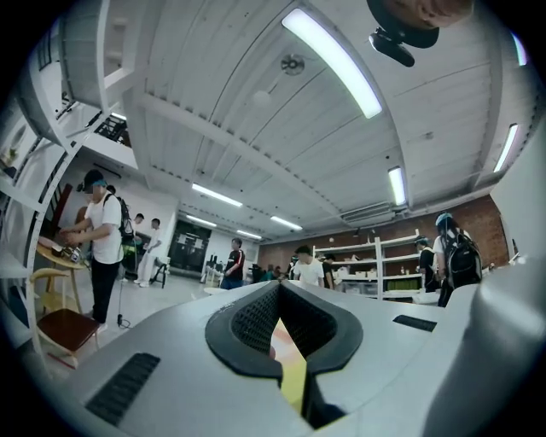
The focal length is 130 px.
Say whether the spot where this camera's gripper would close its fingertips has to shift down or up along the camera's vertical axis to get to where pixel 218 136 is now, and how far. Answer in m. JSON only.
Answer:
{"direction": "up", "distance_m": 1.262}

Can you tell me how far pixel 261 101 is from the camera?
1258 mm

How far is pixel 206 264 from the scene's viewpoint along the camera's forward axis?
15.413 ft

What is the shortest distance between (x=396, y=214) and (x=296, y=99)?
358.3 centimetres

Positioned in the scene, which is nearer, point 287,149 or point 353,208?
point 287,149

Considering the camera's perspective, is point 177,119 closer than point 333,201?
Yes

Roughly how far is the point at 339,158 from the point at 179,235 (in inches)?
235.53

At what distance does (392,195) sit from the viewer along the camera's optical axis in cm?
251.3

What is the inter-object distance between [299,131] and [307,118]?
0.793 feet

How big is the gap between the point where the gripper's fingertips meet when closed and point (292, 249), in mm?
5705

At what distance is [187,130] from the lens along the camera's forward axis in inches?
64.67

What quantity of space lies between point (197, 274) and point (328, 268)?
5.13 m

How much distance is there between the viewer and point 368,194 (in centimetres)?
268.8

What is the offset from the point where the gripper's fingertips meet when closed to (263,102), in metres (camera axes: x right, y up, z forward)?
(-0.183, 1.464, 1.165)

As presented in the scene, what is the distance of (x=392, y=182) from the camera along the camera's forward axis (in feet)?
5.55

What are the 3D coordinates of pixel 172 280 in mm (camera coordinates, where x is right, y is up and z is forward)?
(-3710, -2241, 3569)

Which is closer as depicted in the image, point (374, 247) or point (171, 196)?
point (374, 247)

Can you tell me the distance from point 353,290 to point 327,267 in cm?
105.0

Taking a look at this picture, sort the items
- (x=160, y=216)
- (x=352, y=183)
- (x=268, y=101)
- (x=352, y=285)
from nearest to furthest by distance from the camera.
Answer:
(x=268, y=101) < (x=352, y=183) < (x=352, y=285) < (x=160, y=216)

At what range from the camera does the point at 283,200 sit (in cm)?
339.9

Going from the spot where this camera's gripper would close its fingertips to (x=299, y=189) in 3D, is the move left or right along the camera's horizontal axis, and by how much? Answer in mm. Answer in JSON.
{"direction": "right", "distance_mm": 456}

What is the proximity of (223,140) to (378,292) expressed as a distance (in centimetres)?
427.9

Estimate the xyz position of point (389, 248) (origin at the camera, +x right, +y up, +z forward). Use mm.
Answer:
(3064, -863, 2828)

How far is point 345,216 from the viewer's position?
3454 millimetres

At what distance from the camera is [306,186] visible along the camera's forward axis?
2.73 meters

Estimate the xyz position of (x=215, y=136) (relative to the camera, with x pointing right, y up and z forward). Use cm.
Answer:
(-90.9, 119.4, 160.5)

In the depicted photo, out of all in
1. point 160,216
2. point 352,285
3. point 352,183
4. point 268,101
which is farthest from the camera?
point 160,216
